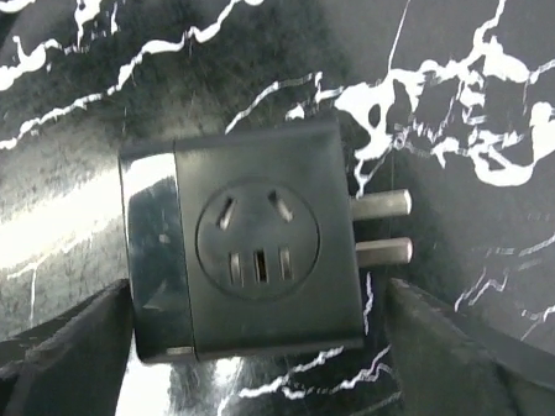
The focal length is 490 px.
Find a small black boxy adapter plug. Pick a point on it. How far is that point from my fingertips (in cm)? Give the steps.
Where the fingertips would meet: pixel (258, 291), depth ≈ 14.9 cm
Small black boxy adapter plug: pixel (244, 254), depth ≈ 12.0 cm
Ahead = object depth - fingertip depth = 12.0 - 14.9 = -2.9 cm
Right of the fingertips ≈ -0.3 cm
Down from the fingertips ≈ -1.3 cm
Total distance = √(ahead² + right² + down²) = √((-2.9)² + (-0.3)² + (-1.3)²) = 3.2 cm
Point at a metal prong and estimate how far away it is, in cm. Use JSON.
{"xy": [392, 204], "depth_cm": 17.0}
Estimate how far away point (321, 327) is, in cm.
11.8
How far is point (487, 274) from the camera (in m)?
0.173
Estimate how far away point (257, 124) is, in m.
0.184
